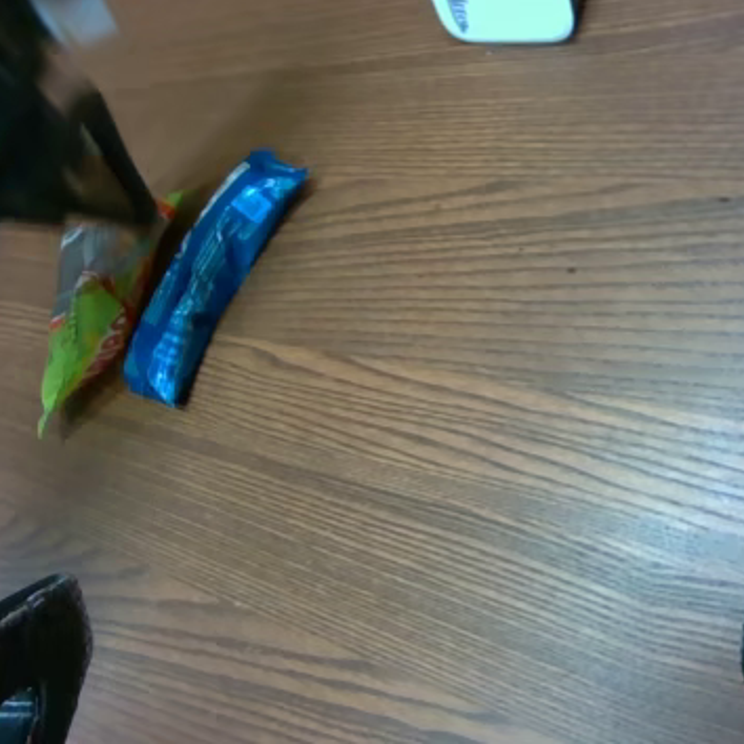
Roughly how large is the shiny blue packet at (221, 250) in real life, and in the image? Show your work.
Actual size ≈ 18.6 cm
Endpoints: (143, 394), (272, 157)
Size in pixels = √((272 - 143)² + (394 - 157)²) = 270 px
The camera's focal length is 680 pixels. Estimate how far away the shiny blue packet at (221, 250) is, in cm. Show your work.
Depth = focal length · actual size / size in pixels = 680 · 18.6 / 270 = 46.8 cm
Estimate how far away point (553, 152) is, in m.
0.398
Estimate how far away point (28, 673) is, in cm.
8.1
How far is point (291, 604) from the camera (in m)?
0.398
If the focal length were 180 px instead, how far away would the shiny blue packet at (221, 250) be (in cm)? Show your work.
Depth = focal length · actual size / size in pixels = 180 · 18.6 / 270 = 12.4 cm
